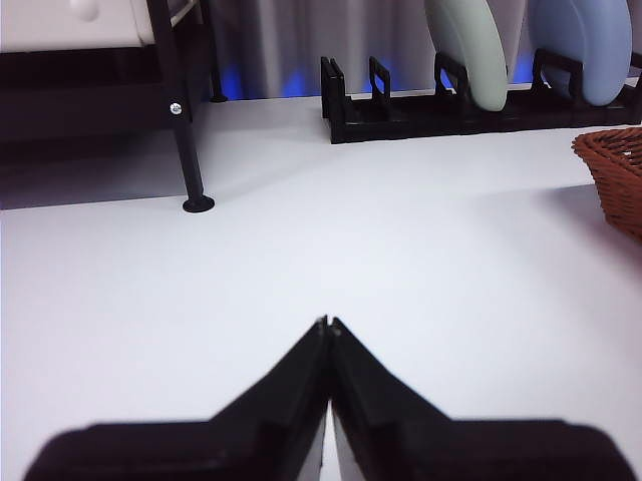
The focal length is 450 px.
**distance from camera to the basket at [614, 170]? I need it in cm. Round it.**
33 centimeters

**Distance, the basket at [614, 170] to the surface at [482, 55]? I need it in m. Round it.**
0.23 meters

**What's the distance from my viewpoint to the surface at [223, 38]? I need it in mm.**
712 millimeters

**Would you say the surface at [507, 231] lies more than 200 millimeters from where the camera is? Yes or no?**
yes

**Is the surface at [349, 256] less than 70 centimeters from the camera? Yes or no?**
yes

